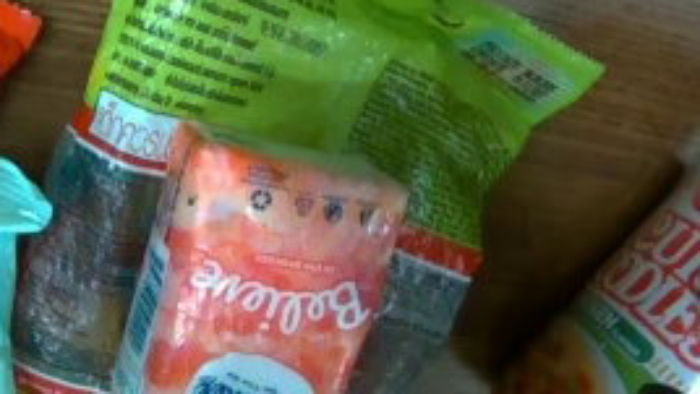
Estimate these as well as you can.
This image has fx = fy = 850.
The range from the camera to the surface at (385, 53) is 22.0 centimeters.
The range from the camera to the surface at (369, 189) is 19.7 centimeters.
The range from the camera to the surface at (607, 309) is 28.7 centimeters.
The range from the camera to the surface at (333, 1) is 20.2 centimeters.
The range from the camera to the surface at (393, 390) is 25.8 centimeters.
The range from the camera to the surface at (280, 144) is 19.9 centimeters.
